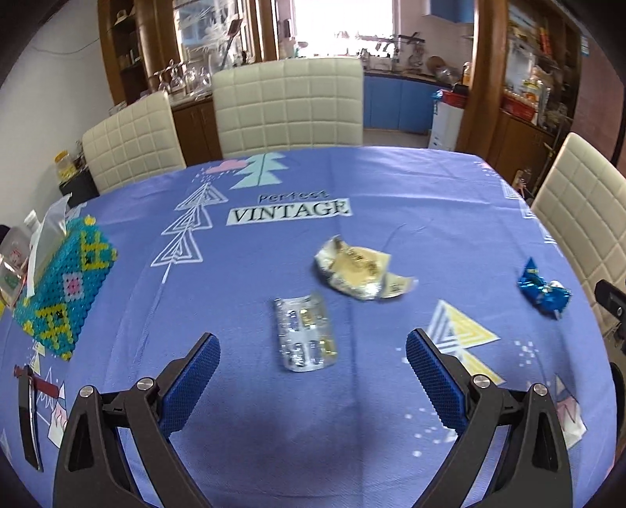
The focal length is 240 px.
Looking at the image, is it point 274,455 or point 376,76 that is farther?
point 376,76

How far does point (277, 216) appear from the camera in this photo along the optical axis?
313 millimetres

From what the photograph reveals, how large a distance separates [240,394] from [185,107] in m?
1.46

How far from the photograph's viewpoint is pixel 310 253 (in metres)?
0.27

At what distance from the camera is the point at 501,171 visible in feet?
4.14

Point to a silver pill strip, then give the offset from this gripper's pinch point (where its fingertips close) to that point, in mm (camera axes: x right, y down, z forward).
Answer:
(307, 332), offset (-4, 23, 73)

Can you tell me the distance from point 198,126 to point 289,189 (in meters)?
1.17

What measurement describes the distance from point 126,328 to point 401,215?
1.233ft

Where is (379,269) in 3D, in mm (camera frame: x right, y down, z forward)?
(63, 4, 223)

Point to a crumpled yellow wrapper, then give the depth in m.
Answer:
[353, 270], 0.225 m

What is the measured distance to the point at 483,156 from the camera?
134.3 centimetres

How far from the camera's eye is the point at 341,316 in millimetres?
216

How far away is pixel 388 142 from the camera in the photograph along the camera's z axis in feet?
7.74

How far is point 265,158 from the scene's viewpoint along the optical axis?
44.0 centimetres

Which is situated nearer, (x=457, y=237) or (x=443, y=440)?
(x=443, y=440)

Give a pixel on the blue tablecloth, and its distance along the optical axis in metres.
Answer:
(391,187), 0.348 metres

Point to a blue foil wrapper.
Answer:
(542, 292)

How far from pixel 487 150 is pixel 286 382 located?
1948 mm

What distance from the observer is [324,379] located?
0.589 feet

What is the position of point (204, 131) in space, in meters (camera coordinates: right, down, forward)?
(-0.621, -0.769, 1.115)

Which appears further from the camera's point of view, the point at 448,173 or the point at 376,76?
the point at 376,76

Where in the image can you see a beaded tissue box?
(67, 285)
